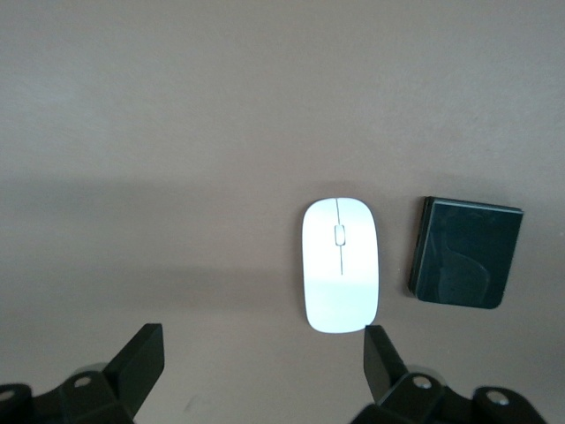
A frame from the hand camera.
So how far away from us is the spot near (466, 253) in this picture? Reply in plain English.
10.7 in.

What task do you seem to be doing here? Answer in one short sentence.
I seem to be reaching toward the objects on the flat surface, perhaps to pick one up.

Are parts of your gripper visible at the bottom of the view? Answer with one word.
Yes

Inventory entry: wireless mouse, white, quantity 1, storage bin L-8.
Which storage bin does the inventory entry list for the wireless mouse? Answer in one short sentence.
The wireless mouse is listed in storage bin L-8.

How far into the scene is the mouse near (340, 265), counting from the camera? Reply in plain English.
10.2 in, roughly.

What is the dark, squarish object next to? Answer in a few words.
The white computer mouse.

